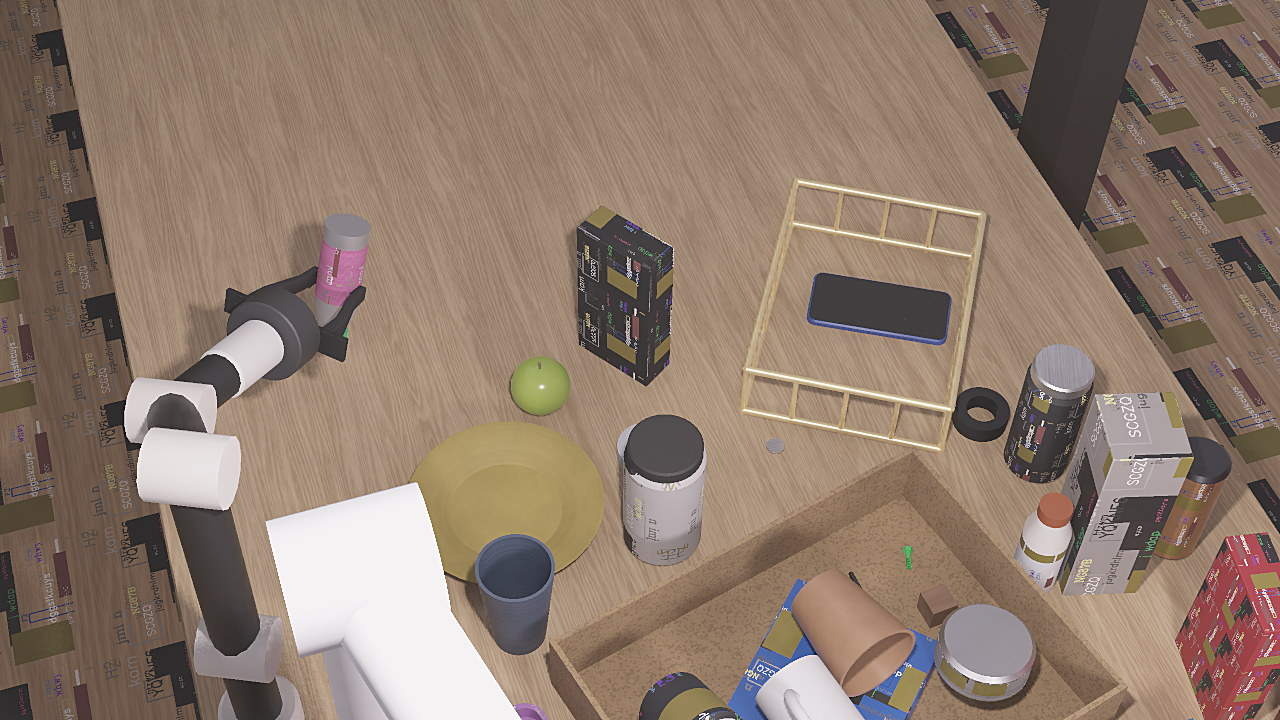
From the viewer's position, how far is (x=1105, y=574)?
165.1 cm

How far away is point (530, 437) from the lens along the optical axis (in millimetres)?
1765

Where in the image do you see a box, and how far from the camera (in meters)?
[624,294], 1.742 meters

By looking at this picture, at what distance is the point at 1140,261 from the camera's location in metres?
3.230

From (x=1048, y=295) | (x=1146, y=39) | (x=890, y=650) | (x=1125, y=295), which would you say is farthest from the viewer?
(x=1146, y=39)

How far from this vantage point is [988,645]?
1.555 m

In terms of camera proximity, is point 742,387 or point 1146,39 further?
point 1146,39

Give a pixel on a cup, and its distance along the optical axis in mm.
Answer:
[851, 631], 1523 mm

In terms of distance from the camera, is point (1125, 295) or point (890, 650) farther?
point (1125, 295)

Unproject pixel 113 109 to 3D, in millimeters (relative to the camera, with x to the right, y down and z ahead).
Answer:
(-610, -290, 2072)

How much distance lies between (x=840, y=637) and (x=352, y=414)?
565 mm

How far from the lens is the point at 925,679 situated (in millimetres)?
1583

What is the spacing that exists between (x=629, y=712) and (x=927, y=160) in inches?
30.68

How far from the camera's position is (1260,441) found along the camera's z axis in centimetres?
297.9

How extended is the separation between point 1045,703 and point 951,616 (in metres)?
0.124

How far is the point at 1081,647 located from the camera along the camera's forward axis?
1566 millimetres

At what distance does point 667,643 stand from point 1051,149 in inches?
52.75

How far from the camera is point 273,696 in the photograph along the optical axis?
4.998ft

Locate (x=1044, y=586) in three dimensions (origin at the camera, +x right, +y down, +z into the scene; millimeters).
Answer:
(376, 211, 1662)
